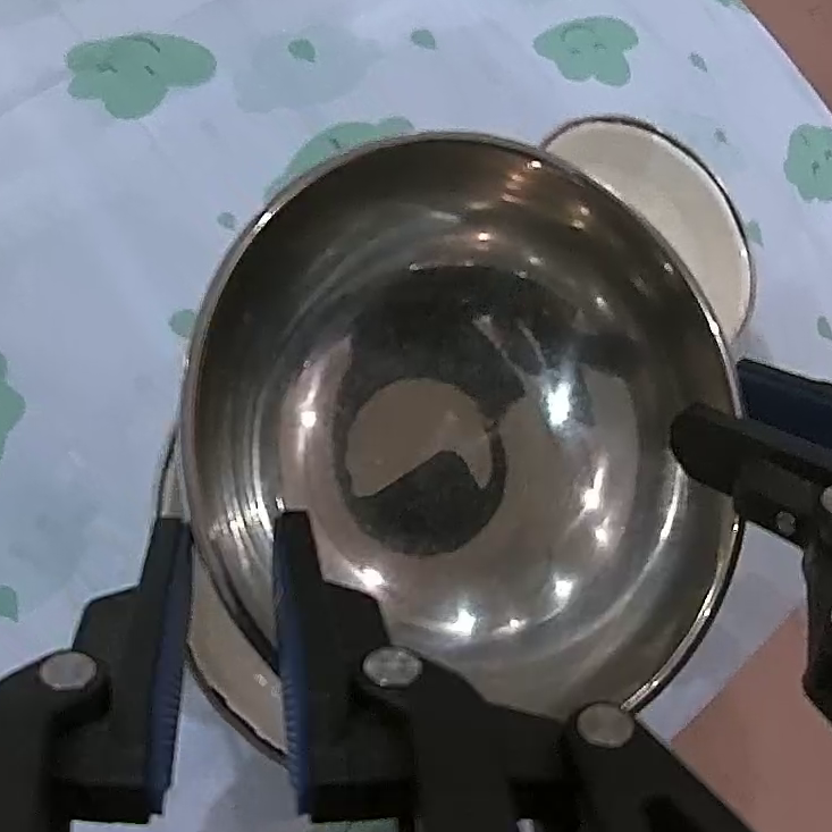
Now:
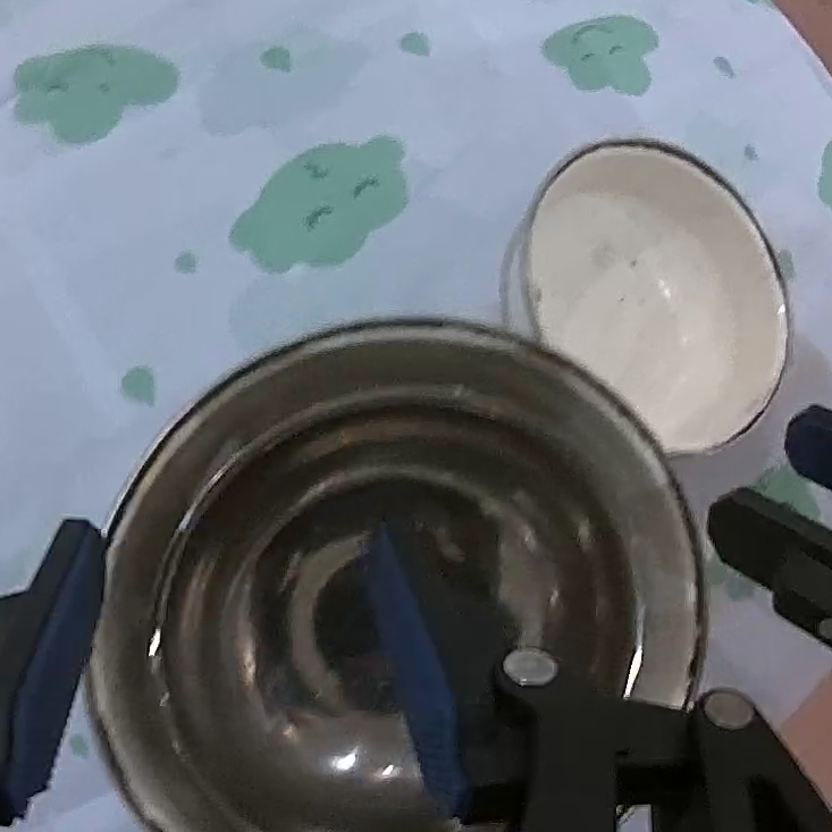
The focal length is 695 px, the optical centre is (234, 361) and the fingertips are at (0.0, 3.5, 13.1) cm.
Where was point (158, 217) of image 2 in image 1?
[200, 182]
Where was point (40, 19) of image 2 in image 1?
[88, 10]
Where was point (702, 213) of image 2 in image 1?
[674, 183]
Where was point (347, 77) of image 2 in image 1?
[364, 67]
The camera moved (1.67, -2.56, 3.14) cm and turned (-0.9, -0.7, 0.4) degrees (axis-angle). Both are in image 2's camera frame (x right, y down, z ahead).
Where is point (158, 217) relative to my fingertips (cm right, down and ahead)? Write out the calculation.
In image 1: (200, 182)
Lens distortion: small
Without the rotation = (200, 182) rotated by (0.9, 0.7, -0.4) degrees = (207, 171)
Disparity in x = 207 − 158 = 49 px
Pixels from centre = 207 − 234 = -27 px
Depth = (focal length × move right − pixels from centre × move ahead) / disparity = (695 × 1.67 − (-27) × 3.14) / 49 = (1160.65 − (-84.78)) / 49 = 1245.43 / 49 = 25.4 cm
Right of the camera ≈ -2.8 cm
Down from the camera ≈ -5.4 cm
Offset = (right, down, depth) − fingertips = (-2.8, -5.4, 25.4) − (0.0, 3.5, 13.1) = (-2.8, -8.9, 12.3) cm
Would closing now pinch that exact spot? no
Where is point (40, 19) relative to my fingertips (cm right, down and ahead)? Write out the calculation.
In image 1: (88, 10)
Lens distortion: too large to triangulate
Estimated depth ≈ 26.8 cm
Right of the camera ≈ -8.4 cm
Down from the camera ≈ -14.9 cm
Offset = (right, down, depth) − fingertips = (-8.4, -14.9, 26.8) − (0.0, 3.5, 13.1) = (-8.4, -18.4, 13.7) cm
Would closing now pinch that exact spot? no
